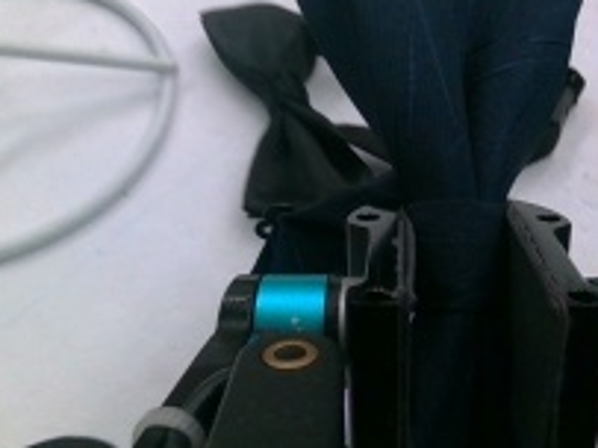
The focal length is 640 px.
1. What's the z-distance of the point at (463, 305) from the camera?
0.082 m
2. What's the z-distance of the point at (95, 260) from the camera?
0.212 m
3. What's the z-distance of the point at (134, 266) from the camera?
0.210 m
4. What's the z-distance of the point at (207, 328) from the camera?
0.197 m
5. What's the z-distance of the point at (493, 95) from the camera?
0.080 m
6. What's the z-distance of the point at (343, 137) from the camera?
0.218 m
